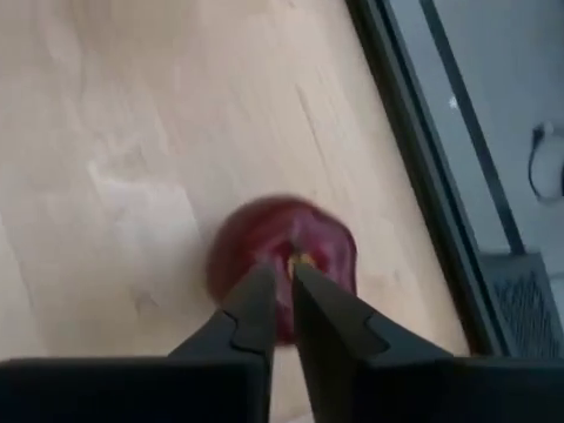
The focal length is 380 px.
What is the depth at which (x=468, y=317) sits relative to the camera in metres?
0.278

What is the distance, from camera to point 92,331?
190mm

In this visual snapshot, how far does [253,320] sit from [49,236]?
165mm

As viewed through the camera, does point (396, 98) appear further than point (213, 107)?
Yes

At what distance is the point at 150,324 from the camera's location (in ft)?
0.664

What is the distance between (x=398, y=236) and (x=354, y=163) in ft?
0.197

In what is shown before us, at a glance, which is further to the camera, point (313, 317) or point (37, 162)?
point (37, 162)

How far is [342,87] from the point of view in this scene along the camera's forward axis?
0.274m

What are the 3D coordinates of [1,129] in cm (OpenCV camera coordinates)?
(-14.6, -4.3, 18.6)

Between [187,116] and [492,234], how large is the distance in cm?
151.3

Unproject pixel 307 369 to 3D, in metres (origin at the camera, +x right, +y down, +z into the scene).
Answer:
(0.006, 0.036, 0.088)

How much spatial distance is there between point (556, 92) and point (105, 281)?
209.2cm

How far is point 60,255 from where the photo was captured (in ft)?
0.622

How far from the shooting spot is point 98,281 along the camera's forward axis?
0.195m

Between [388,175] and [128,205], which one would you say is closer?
[128,205]

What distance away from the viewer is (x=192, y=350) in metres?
0.059

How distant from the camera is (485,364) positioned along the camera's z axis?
0.038 meters
